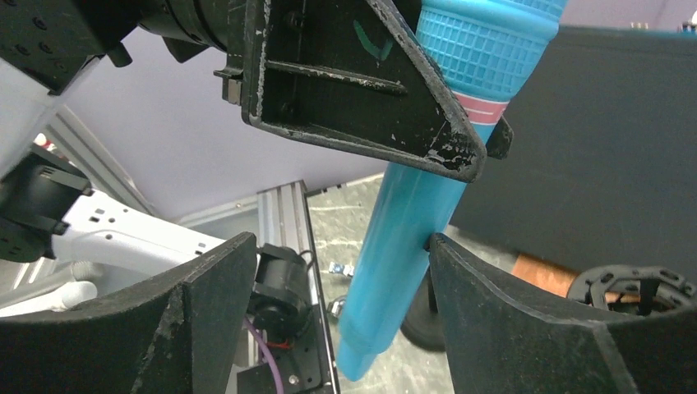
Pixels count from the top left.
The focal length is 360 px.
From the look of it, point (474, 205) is 52 centimetres from the camera.
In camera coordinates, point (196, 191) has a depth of 69 centimetres.
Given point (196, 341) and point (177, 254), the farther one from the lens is point (177, 254).
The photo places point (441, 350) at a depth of 46 centimetres.
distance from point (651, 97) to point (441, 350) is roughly 37 centimetres
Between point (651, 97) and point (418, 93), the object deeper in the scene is point (651, 97).
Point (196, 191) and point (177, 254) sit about 35 centimetres from each other.
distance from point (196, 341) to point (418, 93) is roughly 10 centimetres
